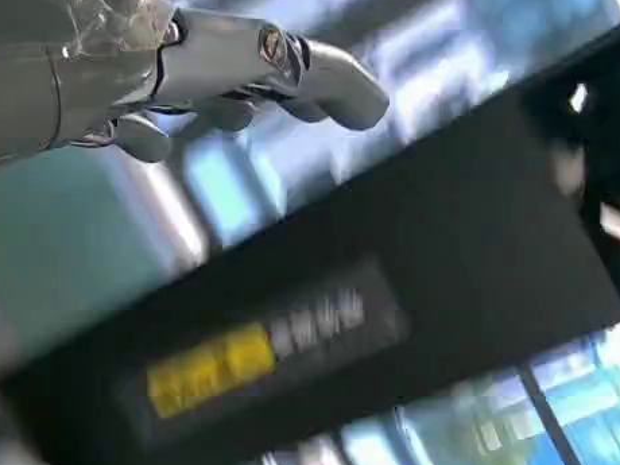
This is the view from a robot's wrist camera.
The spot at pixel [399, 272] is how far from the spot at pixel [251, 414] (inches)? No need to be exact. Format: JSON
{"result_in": 5}
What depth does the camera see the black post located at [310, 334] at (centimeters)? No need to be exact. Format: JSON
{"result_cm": 34}
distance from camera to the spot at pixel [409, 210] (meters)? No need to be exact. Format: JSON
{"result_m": 0.32}
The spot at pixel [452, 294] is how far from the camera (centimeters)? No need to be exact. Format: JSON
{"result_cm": 32}
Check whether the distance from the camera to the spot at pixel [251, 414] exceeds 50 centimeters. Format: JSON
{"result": false}
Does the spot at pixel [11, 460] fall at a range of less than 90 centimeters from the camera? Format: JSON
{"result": true}
